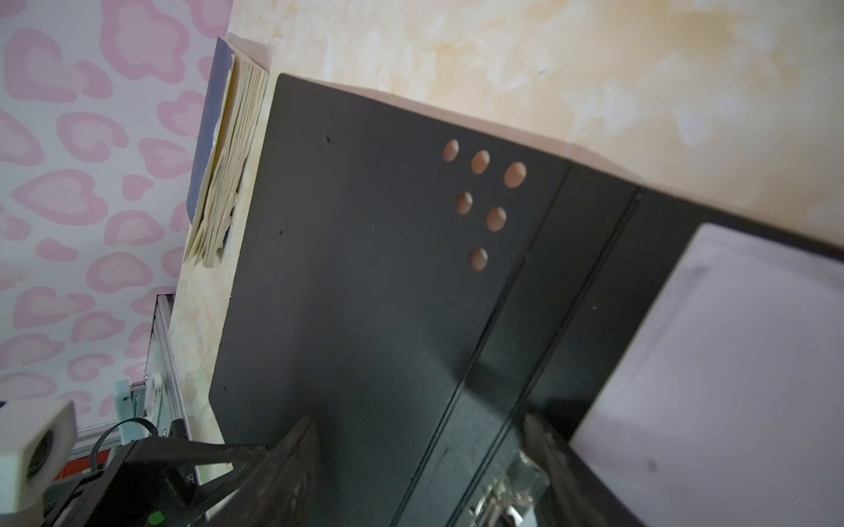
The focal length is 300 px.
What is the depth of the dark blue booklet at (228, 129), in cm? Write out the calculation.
True size ≈ 18.6 cm
Opposite edges: (202, 264), (243, 53)
Size in the image = √((243 - 202)² + (264 - 53)²) = 215 px
Distance = focal length × true size / size in the image = 300 × 18.6 / 215 = 26.0 cm
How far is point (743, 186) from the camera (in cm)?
7.0
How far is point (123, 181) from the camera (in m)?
0.393
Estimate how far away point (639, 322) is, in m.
0.078
